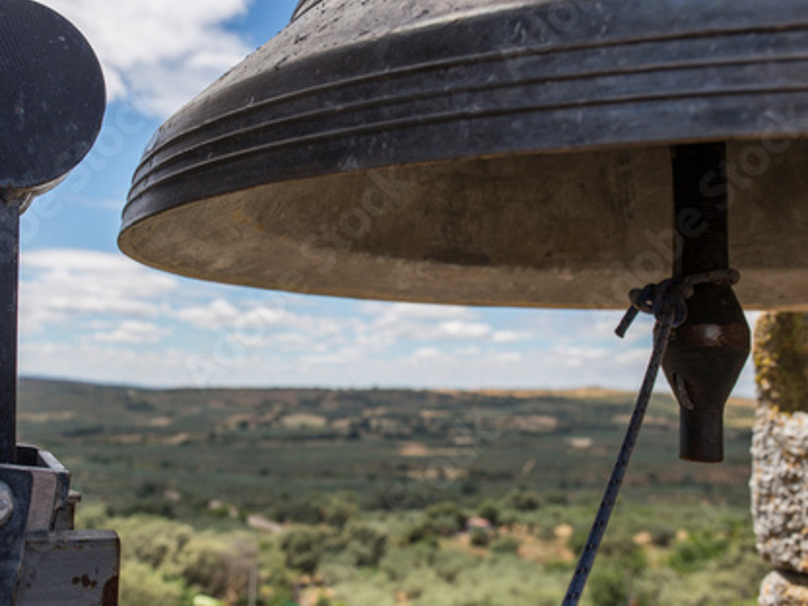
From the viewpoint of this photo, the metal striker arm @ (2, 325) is 43.4 inches away.
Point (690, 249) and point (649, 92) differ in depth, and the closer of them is point (649, 92).
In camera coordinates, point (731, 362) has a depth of 47.3 inches.
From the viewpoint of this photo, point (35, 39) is 44.2 inches away.
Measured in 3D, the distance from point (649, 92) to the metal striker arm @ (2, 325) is 21.3 inches.
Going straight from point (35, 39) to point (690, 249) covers 24.0 inches.
